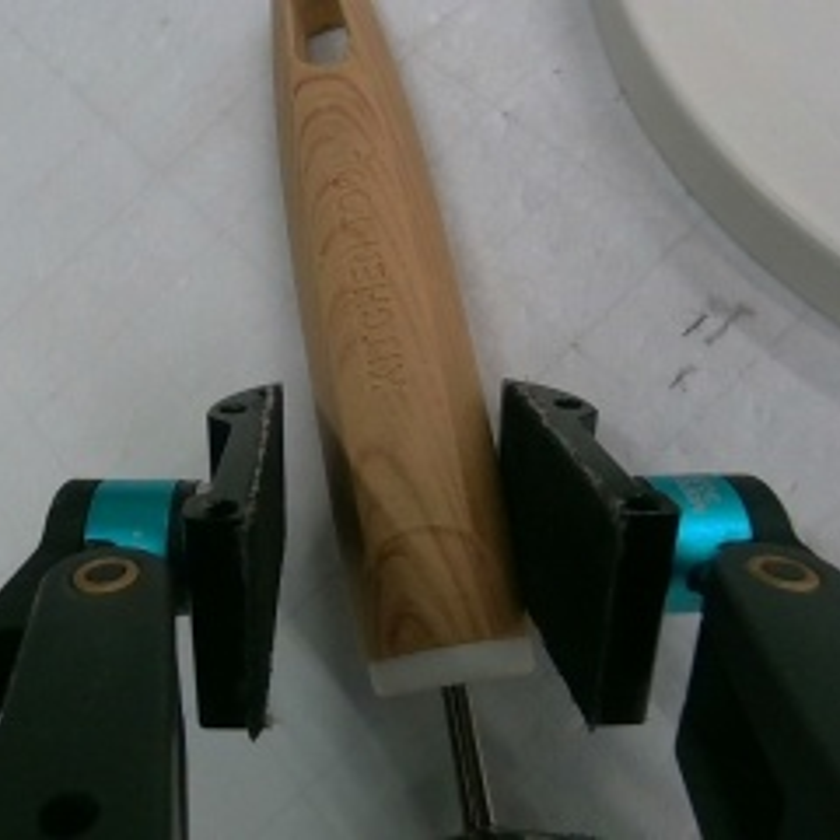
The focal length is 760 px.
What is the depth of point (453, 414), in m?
0.104
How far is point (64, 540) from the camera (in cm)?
7.6
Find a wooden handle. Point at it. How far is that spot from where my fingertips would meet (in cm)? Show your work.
Where the fingertips would meet: at (374, 463), depth ≈ 11.2 cm
Wooden handle: at (404, 428), depth ≈ 10.4 cm
Forward = object depth - fingertip depth = 10.4 - 11.2 = -0.8 cm
Right of the fingertips ≈ 0.3 cm
Down from the fingertips ≈ -0.5 cm
Distance = √(forward² + right² + down²) = √((-0.8)² + 0.3² + (-0.5)²) = 1.0 cm
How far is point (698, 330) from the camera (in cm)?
10.7
